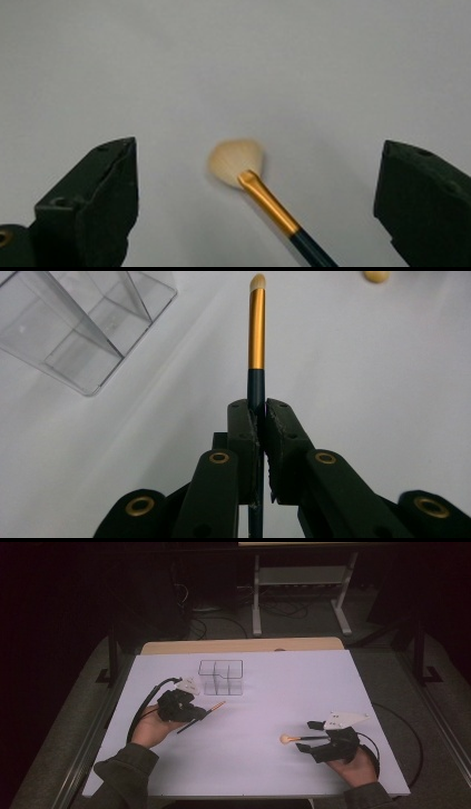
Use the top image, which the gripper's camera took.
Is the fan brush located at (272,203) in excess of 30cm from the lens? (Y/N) N
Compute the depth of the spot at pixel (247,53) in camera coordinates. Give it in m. 0.224
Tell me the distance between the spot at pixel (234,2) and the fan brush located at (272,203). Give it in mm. 163
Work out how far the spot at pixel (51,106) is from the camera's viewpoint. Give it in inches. 7.8
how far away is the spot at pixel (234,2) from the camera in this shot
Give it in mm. 259
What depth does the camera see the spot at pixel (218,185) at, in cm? 16.7
